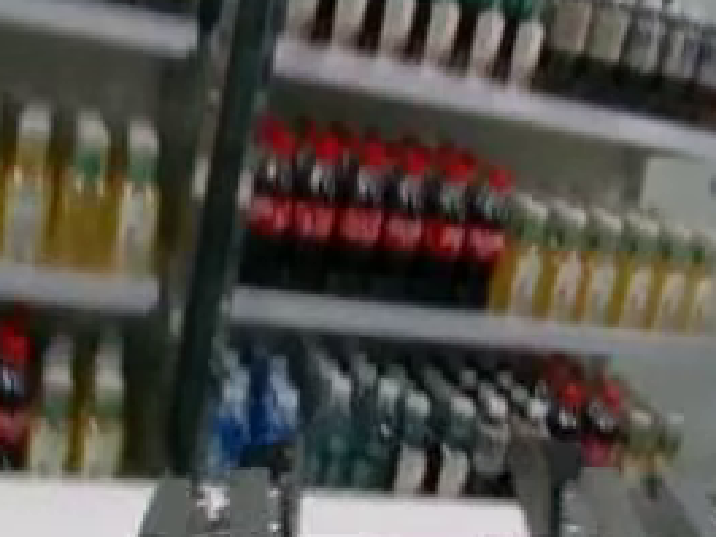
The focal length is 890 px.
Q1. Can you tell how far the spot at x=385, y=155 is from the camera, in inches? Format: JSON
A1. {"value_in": 56.6}

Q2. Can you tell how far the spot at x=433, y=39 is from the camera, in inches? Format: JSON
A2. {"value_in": 52.7}

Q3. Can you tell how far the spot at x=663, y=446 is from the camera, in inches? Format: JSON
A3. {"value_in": 63.2}

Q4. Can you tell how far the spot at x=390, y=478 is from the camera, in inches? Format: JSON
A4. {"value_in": 57.8}

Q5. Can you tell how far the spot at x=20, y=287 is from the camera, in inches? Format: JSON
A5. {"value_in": 46.8}

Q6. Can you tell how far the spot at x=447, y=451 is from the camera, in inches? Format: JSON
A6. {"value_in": 57.9}

